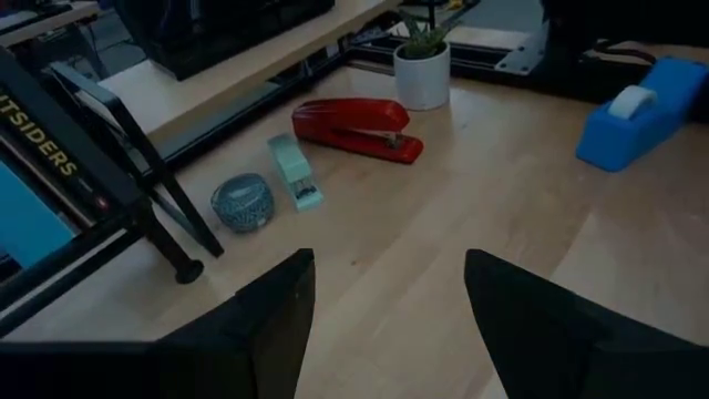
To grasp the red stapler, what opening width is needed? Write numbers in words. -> seven centimetres
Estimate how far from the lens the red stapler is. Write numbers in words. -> forty-three centimetres
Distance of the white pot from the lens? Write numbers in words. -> forty-six centimetres
